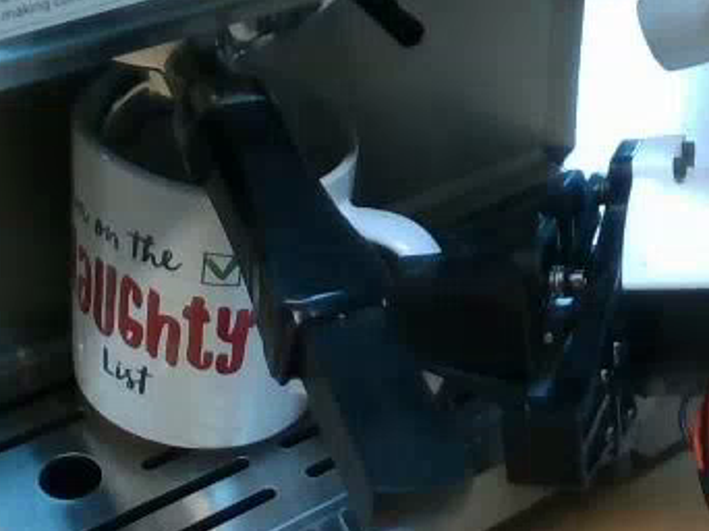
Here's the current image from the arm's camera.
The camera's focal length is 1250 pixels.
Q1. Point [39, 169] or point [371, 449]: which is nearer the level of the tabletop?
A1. point [39, 169]

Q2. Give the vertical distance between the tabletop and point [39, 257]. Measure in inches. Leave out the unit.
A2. 3.8

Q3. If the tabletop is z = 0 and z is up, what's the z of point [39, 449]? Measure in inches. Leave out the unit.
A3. 2.2

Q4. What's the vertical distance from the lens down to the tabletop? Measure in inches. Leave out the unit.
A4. 14.1

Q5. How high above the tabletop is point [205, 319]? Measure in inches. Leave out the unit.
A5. 4.7

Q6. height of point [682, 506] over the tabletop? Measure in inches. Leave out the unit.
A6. 0.0

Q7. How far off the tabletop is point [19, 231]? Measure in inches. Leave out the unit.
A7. 4.3

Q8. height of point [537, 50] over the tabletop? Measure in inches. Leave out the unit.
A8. 4.3

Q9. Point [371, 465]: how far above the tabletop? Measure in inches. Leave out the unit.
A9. 7.5

